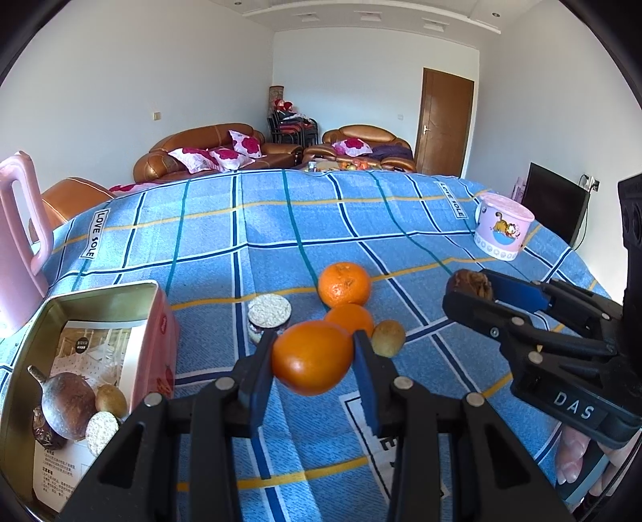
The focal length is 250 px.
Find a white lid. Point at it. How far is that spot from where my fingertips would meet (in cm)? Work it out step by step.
Where the fingertips would meet: pixel (313, 338), depth: about 13.1 cm
White lid: pixel (268, 315), depth: about 17.0 cm
Ahead = object depth - fingertip depth = 17.0 - 13.1 = 3.9 cm
Right of the fingertips: about -3.2 cm
Down from the fingertips: about -0.6 cm
Distance = sqrt(ahead^2 + right^2 + down^2) = sqrt(3.9^2 + (-3.2)^2 + (-0.6)^2) = 5.1 cm
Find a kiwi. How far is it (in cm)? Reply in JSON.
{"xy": [388, 338], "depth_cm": 16.8}
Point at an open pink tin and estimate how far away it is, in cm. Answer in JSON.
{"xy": [163, 321], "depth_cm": 15.0}
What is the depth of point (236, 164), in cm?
219.6
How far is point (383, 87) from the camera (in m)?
3.00
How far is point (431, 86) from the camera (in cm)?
274.1
